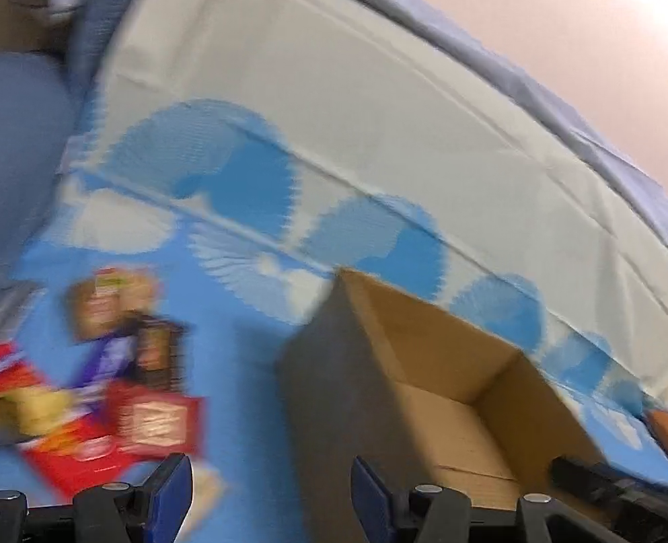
Question: Depth reading at pixel <60, 363>?
Answer: about 346 millimetres

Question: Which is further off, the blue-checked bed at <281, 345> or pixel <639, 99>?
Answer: not visible

Question: Find which of pixel <91, 399> and the cardboard box at <430, 393> lies farther from the camera.
Answer: the cardboard box at <430, 393>

Question: Please identify which of pixel <48, 95> and pixel <57, 501> is nearest the camera.
Answer: pixel <57, 501>

